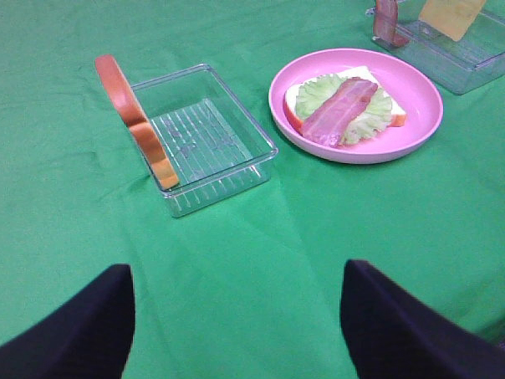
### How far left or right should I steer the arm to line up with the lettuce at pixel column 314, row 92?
11 cm right

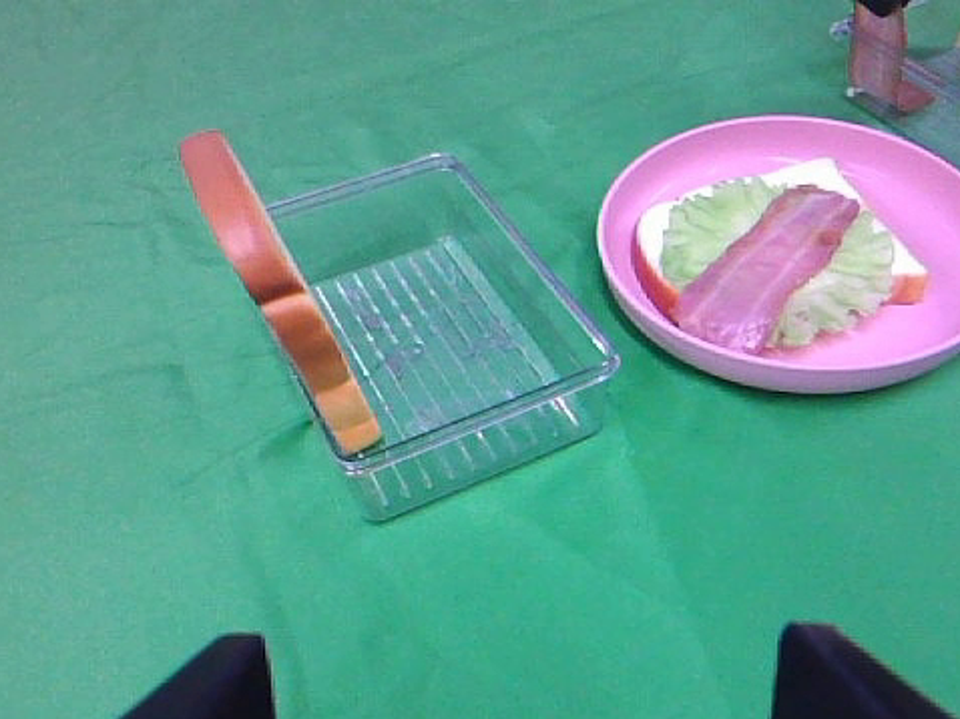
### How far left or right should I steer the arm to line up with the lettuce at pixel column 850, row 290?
17 cm right

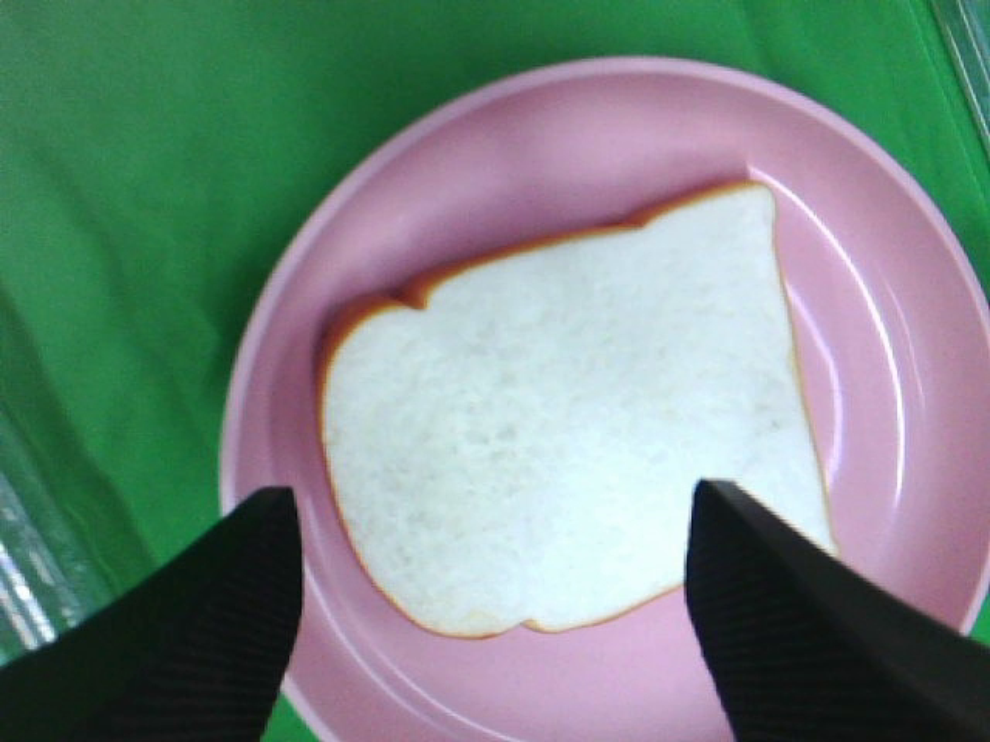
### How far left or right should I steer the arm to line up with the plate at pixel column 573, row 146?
2 cm right

